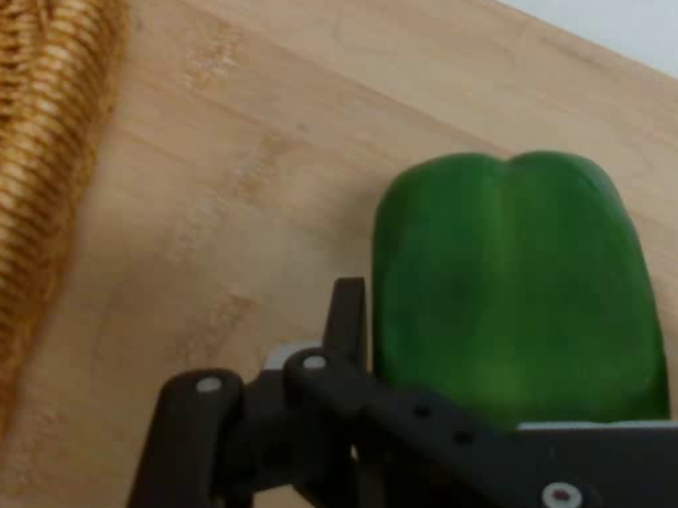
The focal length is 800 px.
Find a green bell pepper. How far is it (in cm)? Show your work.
Position in the image: (515, 287)
Edge pixels: (373, 294), (652, 285)
Size in the image = sqrt((652 - 373)**2 + (294 - 285)**2) = 279 px
Physical size ~ 6.1 cm
Depth = focal length * physical size / size in the image = 800 * 6.1 / 279 = 17.5 cm
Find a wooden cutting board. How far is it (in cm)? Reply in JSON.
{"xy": [250, 157], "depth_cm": 23.5}
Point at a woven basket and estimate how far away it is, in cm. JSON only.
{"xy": [45, 129], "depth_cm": 15.6}
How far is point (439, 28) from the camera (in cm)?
25.0
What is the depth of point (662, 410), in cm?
16.7
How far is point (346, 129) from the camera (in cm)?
23.9
